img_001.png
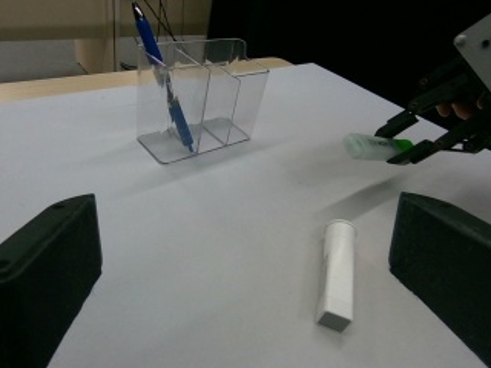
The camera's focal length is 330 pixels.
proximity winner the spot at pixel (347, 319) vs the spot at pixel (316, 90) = The spot at pixel (347, 319).
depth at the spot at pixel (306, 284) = 26 cm.
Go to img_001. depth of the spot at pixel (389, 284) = 27 cm.
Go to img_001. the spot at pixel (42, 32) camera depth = 141 cm.
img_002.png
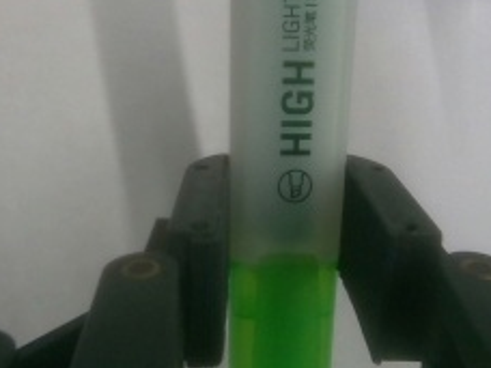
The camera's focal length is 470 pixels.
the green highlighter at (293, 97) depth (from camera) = 7 cm.
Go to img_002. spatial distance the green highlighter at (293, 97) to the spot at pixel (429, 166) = 13 cm.
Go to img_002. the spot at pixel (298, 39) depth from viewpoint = 7 cm.
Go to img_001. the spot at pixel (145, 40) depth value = 30 cm.
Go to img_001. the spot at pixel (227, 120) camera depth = 36 cm.
